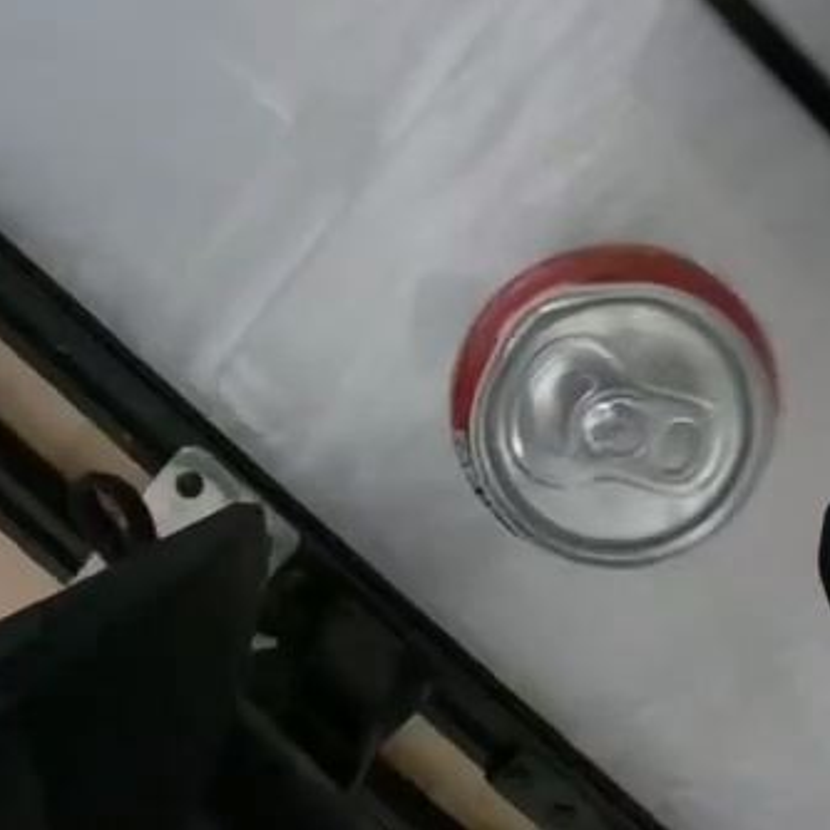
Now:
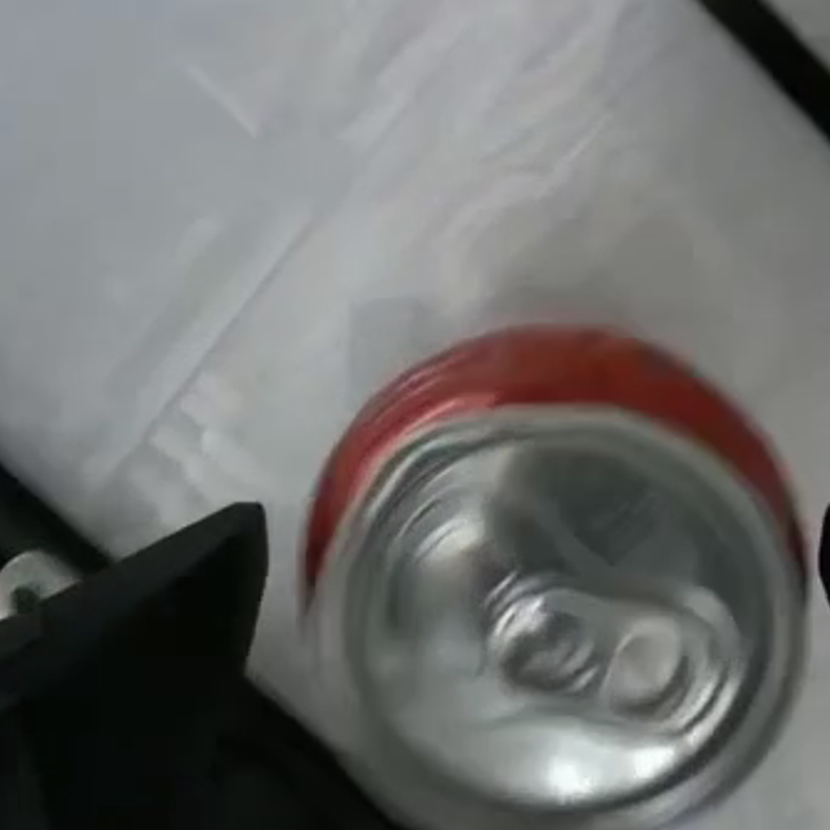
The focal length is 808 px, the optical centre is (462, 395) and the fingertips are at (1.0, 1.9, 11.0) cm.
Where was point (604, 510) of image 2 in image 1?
[650, 346]
